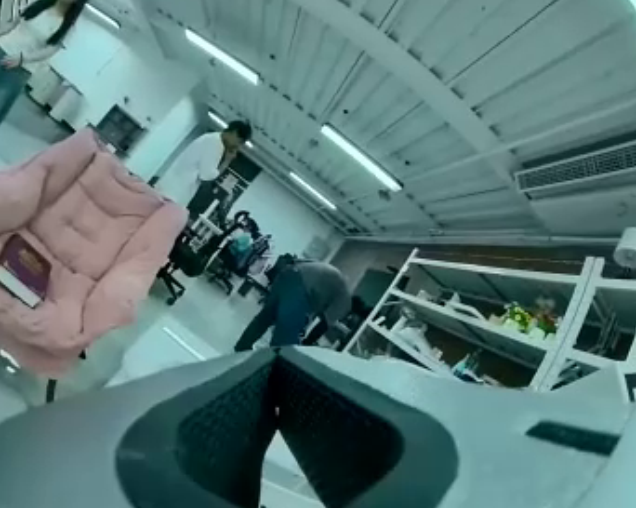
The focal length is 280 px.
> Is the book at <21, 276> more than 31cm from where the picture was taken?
Yes.
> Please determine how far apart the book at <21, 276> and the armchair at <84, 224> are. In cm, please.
41.7cm.
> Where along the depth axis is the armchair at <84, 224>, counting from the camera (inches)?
33.8in.
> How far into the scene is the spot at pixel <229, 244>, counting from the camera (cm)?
390.8cm.
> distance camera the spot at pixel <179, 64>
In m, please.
4.082m.
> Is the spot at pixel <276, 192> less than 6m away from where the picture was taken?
Yes.
